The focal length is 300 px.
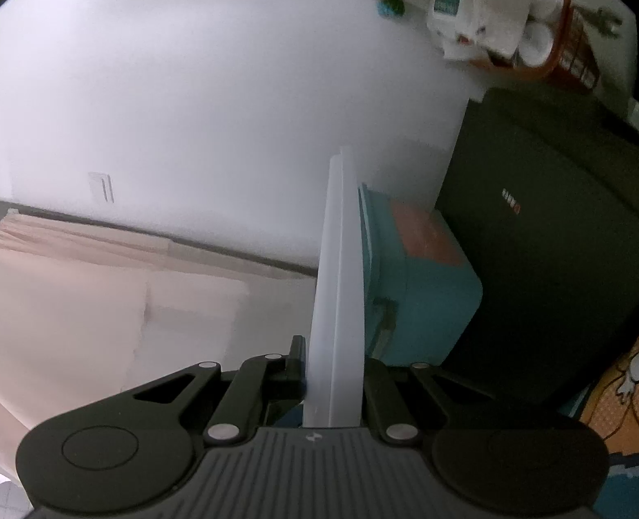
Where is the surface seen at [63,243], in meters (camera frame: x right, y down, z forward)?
(-0.692, -0.051, 0.601)

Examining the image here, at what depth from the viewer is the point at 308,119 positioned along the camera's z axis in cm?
51.2

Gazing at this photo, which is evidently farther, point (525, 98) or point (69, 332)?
point (69, 332)

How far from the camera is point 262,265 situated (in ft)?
2.32

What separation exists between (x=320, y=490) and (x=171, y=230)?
0.77 m

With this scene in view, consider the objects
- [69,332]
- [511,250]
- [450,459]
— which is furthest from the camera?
[69,332]

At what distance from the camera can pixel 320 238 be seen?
2.259 feet

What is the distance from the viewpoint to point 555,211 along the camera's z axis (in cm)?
21.8

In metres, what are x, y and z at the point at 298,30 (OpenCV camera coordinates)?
(-0.033, -0.386, 0.403)

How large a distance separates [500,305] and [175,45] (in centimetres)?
65.9

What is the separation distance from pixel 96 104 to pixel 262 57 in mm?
405

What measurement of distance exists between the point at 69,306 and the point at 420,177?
32.01 inches

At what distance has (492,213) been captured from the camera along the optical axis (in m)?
0.33

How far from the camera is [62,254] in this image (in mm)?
585

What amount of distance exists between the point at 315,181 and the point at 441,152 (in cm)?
25.5

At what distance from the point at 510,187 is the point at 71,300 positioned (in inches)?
32.96

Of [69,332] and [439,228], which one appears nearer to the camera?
[439,228]

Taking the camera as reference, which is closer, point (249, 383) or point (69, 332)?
point (249, 383)

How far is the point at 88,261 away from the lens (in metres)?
0.59

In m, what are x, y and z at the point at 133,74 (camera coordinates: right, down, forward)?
(-0.373, -0.382, 0.443)

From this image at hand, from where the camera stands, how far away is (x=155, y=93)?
0.48 m

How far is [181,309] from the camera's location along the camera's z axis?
1.858 ft

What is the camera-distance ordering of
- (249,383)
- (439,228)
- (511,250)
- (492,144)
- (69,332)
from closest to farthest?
(249,383), (511,250), (492,144), (439,228), (69,332)
